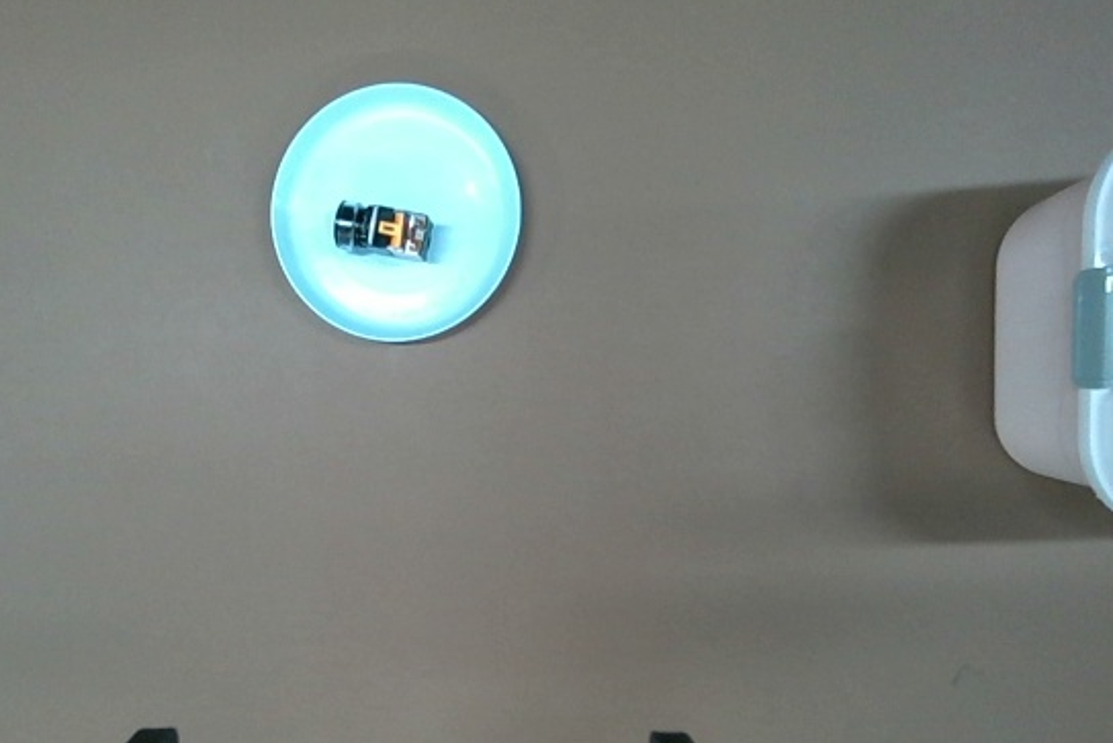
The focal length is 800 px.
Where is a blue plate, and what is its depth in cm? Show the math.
Position in the image: (406, 148)
Edge pixels: (306, 302), (485, 122)
Size in the image = √((485 - 306)² + (302 - 122)²) = 254 px
Physical size ≈ 18.5 cm
Depth = focal length × physical size / size in the image = 800 × 18.5 / 254 = 58.3 cm
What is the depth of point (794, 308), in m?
0.58
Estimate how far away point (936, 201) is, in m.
0.57
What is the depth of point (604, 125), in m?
0.58
